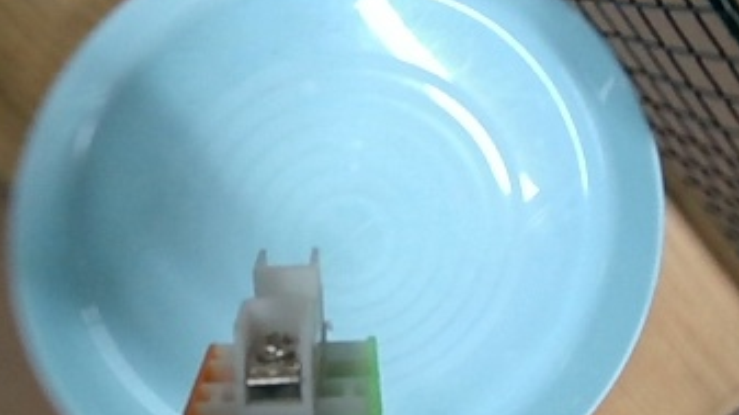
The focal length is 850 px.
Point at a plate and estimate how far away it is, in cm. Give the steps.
Position in the image: (373, 95)
Opposite edges: (14, 194), (660, 233)
Span in the image = sqrt((660 - 14)^2 + (233 - 194)^2) = 647 px
Physical span: about 18.3 cm
Distance = focal length * physical span / span in the image = 850 * 18.3 / 647 = 24.0 cm
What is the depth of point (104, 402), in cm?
24.6
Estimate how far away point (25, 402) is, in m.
0.435
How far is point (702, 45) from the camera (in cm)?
18.2
